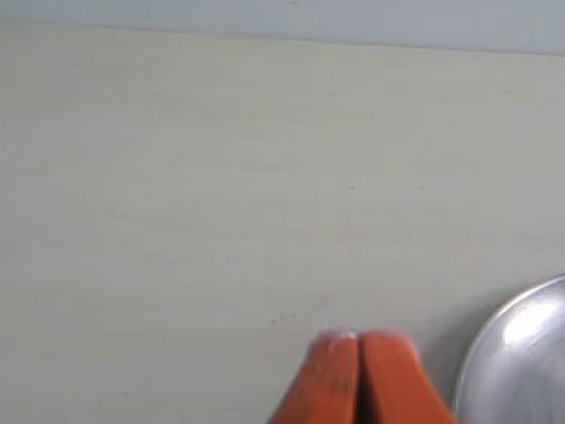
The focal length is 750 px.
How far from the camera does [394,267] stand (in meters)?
0.417

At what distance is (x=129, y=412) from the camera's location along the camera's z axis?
0.338 metres

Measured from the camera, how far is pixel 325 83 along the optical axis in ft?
1.972

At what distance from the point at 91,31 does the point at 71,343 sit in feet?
1.235

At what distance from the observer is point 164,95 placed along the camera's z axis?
576 mm

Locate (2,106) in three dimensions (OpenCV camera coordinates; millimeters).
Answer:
(-196, -75, 557)

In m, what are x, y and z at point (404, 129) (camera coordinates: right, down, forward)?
(0.089, -0.061, 0.544)

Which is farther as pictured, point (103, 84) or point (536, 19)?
point (536, 19)

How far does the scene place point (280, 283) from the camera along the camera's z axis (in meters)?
0.405

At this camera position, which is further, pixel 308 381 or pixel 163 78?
pixel 163 78

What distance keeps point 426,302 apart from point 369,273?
0.120 ft

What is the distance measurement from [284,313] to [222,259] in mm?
54

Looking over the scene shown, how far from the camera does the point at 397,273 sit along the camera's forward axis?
1.355ft

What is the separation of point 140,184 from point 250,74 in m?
0.172

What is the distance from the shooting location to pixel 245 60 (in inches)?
24.83

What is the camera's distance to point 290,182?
1.588ft

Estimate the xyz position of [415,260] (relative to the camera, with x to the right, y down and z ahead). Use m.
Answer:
(0.075, 0.028, 0.422)

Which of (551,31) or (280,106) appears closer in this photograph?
(280,106)

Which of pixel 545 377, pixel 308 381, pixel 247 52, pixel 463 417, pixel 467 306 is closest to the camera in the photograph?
pixel 308 381

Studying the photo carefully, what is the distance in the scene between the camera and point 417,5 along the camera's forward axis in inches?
25.26

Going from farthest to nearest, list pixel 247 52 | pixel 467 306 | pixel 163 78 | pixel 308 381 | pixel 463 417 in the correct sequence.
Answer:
pixel 247 52 → pixel 163 78 → pixel 467 306 → pixel 463 417 → pixel 308 381

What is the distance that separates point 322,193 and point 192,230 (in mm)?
86

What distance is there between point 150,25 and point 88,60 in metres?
0.076
